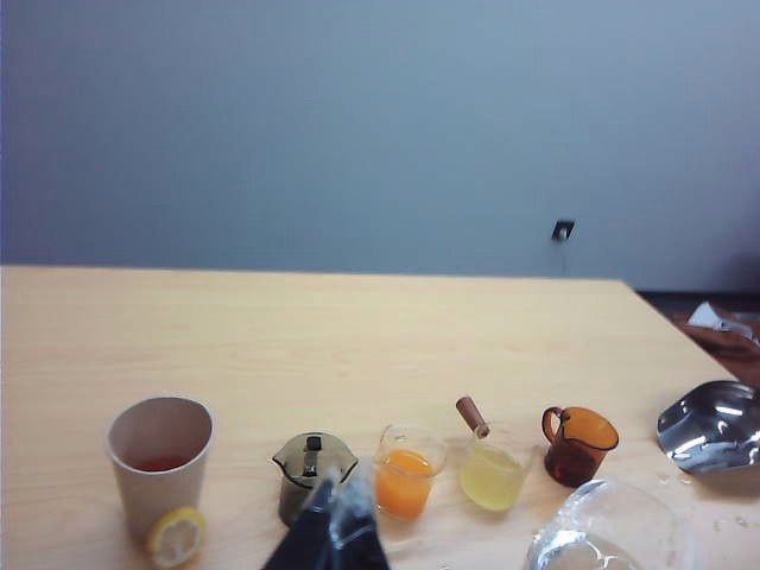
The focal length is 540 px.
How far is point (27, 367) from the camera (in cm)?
53.8
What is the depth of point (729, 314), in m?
2.688
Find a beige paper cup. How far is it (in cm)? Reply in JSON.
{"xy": [159, 438], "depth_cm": 41.1}
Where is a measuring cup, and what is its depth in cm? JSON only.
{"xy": [584, 436], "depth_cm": 54.0}
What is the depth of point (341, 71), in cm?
166.2
